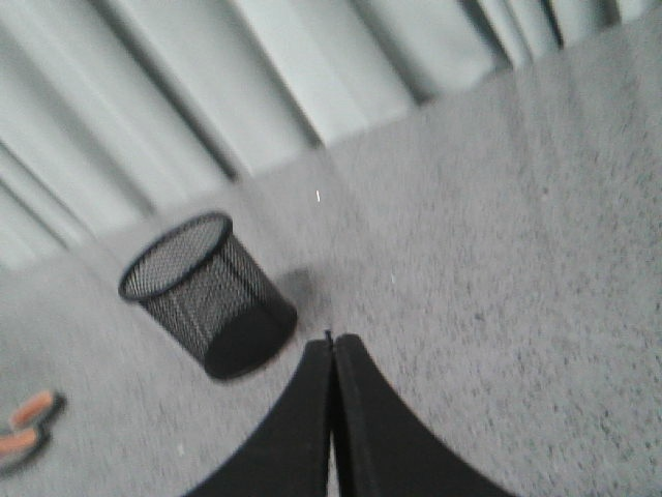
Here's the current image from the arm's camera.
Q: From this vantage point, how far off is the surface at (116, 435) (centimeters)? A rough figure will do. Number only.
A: 38
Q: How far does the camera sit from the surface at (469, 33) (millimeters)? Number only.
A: 585
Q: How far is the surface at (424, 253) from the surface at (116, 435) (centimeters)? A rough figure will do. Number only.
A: 27
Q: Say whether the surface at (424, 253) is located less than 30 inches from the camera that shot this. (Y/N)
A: Y
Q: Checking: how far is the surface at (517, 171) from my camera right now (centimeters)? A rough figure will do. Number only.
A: 40
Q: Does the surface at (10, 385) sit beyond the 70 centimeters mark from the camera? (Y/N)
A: N
